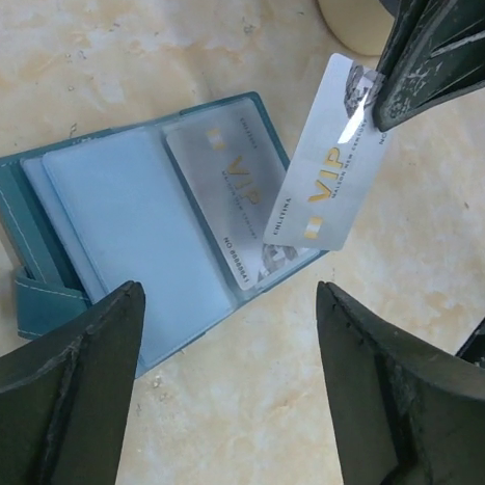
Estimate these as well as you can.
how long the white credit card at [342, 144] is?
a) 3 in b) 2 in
a
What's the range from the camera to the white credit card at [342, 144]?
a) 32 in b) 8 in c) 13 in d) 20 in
b
